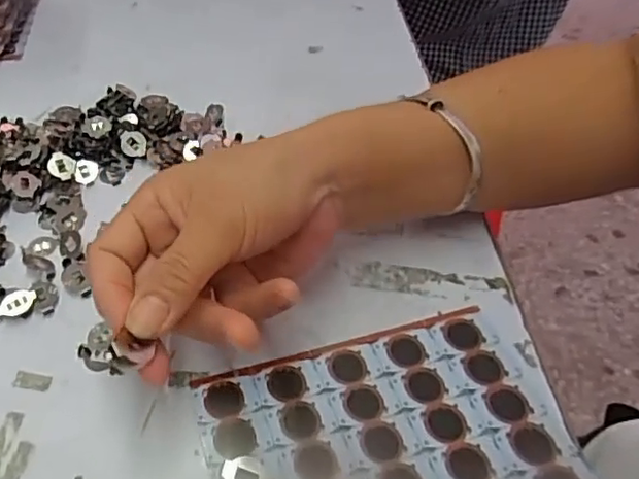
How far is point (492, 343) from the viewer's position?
32.5 cm

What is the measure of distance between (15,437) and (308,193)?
171mm

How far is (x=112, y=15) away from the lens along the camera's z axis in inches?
21.24

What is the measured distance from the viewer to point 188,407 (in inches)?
11.48

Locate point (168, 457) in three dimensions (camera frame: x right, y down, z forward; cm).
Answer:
(-6.7, 9.3, 27.8)

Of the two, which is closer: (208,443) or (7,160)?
(208,443)

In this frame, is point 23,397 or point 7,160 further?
point 7,160

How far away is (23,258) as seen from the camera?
0.336 meters

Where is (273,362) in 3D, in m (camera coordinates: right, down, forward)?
(-0.024, 0.057, 0.309)

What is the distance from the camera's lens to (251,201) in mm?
271

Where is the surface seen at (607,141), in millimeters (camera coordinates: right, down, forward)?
(162, -59, 383)

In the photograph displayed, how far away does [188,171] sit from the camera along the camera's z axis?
11.04 inches

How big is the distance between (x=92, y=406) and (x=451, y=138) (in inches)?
8.67

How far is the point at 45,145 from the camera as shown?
38.7cm

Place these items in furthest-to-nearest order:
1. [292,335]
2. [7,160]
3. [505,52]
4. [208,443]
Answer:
[505,52], [7,160], [292,335], [208,443]

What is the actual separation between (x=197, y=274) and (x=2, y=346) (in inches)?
4.95

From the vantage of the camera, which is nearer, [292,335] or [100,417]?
[100,417]

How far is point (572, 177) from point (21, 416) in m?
0.321

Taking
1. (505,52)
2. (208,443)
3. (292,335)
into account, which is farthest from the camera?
(505,52)

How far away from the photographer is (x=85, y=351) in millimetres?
305

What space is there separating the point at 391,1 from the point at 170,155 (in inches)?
11.43

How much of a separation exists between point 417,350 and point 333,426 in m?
0.058

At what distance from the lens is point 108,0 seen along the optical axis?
22.08 inches
